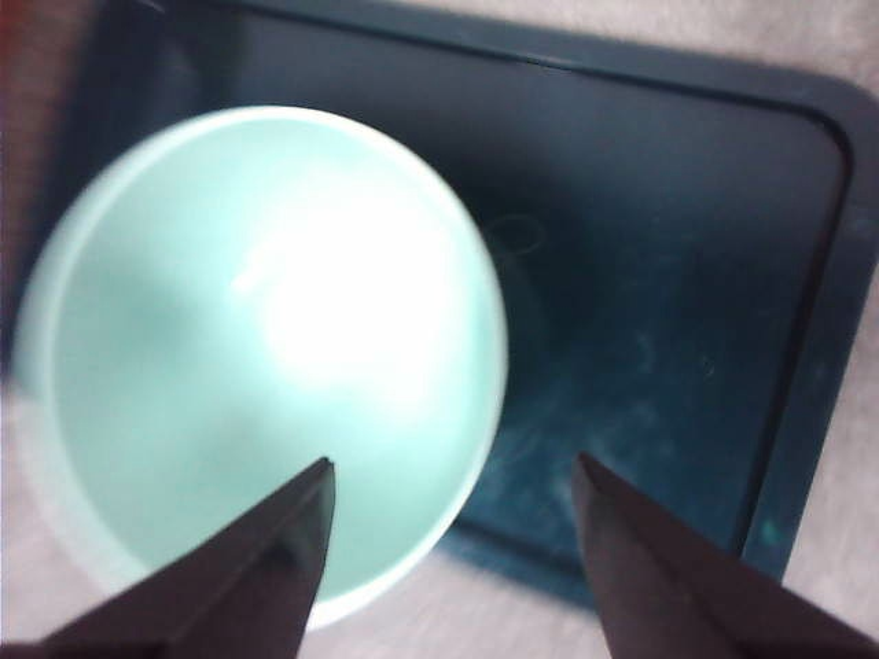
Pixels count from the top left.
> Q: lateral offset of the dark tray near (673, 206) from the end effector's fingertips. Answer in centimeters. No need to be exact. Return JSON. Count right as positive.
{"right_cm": 6}
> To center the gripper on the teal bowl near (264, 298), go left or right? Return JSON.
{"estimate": "left"}
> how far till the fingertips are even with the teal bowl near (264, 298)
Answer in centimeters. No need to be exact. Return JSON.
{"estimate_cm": 9}
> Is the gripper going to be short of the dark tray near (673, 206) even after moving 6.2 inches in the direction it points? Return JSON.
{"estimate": false}
